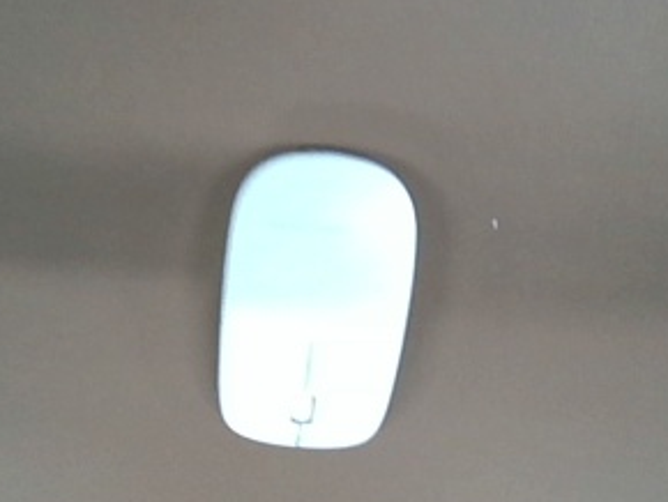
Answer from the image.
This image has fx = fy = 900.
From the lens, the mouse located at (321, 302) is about 28 cm away.
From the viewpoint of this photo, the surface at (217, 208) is 29 cm away.
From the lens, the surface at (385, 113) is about 27 cm away.
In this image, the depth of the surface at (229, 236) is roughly 29 cm.
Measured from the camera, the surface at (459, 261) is 30 cm away.
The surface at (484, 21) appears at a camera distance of 26 cm.
